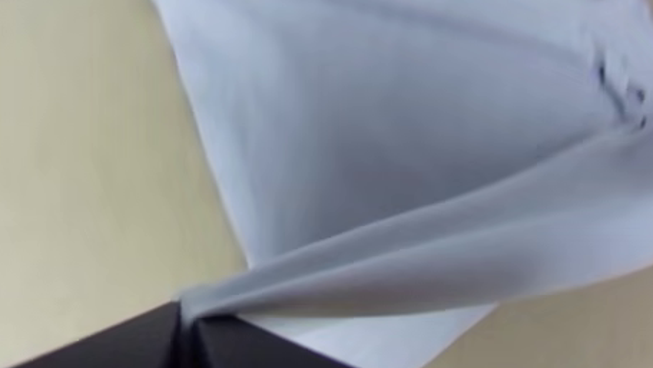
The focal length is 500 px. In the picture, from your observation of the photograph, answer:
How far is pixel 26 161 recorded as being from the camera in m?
0.232

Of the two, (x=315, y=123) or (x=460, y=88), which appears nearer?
(x=315, y=123)

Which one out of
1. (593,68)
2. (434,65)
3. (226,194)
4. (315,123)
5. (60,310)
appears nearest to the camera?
(60,310)

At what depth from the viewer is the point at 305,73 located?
31.3 cm

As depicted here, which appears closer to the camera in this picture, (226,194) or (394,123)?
(226,194)

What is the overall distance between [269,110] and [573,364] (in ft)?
0.913

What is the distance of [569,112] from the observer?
0.403 meters

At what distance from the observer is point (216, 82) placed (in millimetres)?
290

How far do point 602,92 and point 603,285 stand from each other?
0.648 ft

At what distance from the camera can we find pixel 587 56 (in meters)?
0.454

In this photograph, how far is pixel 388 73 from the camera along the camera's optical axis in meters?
0.339

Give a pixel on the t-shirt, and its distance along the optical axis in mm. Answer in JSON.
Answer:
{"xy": [418, 99], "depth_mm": 339}

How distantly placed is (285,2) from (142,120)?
0.140 metres

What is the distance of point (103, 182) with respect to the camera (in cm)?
24.4

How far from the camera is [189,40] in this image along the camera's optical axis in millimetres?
295

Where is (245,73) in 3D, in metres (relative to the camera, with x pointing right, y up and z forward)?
(-0.048, 0.068, 0.298)

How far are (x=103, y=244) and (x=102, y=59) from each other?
117mm

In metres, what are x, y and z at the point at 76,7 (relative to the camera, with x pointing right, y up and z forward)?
(-0.157, 0.118, 0.279)
